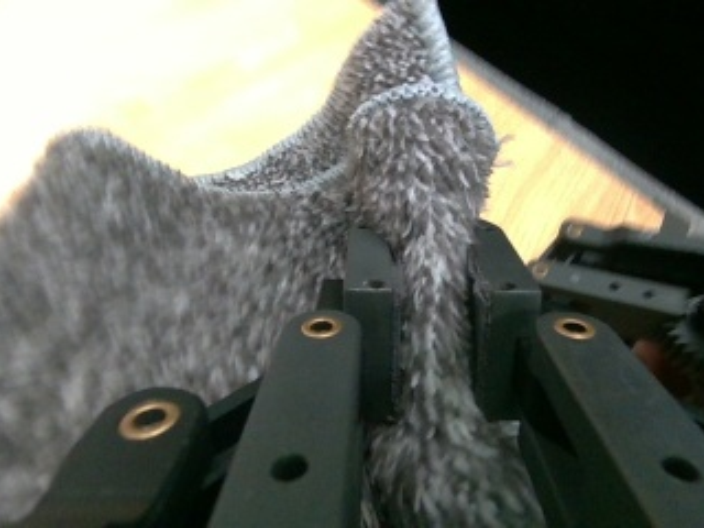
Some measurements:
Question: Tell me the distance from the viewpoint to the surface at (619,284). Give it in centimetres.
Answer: 14.8cm.

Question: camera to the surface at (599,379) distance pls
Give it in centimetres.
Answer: The camera is 6.0cm from the surface at (599,379).

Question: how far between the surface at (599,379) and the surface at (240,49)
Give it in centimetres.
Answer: roughly 34.0cm

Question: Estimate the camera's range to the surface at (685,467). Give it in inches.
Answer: It's about 1.8in away.

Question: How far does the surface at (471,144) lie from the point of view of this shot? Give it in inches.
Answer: Its depth is about 4.3in.

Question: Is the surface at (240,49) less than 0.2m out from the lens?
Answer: no

